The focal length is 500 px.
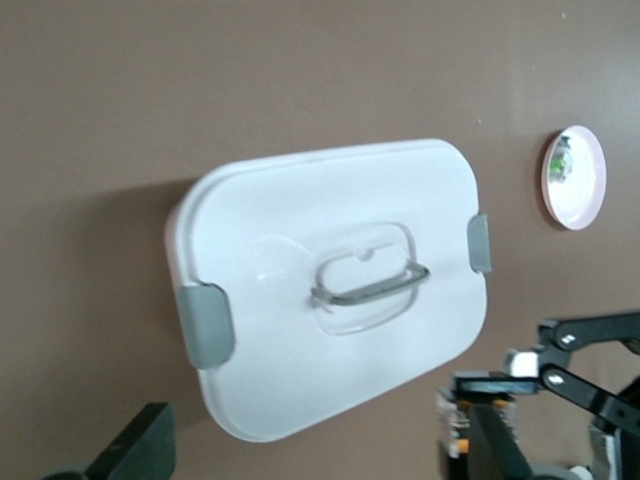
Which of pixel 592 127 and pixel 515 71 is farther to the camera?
pixel 592 127

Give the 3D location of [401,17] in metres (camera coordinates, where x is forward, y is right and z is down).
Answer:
(0.661, 0.110, -0.297)

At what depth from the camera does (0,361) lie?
45.5 cm

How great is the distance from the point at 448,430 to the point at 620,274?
0.960 m

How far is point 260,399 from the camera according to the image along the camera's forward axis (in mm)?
414

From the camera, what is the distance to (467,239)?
0.528 m

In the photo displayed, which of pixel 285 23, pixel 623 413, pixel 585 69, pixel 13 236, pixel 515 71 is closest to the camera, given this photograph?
pixel 623 413

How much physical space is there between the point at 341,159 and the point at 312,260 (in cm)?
9.3

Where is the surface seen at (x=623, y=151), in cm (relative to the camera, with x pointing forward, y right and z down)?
(97.6, 61.9, -18.0)

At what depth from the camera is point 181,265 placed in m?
0.381

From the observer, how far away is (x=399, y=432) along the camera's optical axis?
703 mm

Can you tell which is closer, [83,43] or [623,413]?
[623,413]

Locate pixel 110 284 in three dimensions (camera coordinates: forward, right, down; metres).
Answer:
(0.496, -0.202, 0.043)

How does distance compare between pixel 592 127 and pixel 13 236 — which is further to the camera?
pixel 592 127

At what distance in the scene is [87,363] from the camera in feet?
1.607

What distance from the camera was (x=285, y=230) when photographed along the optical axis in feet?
1.372

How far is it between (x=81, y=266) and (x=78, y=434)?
0.161 metres

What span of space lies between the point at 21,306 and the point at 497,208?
0.646 m

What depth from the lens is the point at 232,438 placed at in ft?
1.876

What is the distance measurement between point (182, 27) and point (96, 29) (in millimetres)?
82

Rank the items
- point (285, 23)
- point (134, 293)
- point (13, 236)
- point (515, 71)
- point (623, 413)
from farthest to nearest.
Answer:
point (515, 71) > point (285, 23) > point (134, 293) > point (13, 236) > point (623, 413)

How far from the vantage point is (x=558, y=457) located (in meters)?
0.921

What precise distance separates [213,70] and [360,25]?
209mm
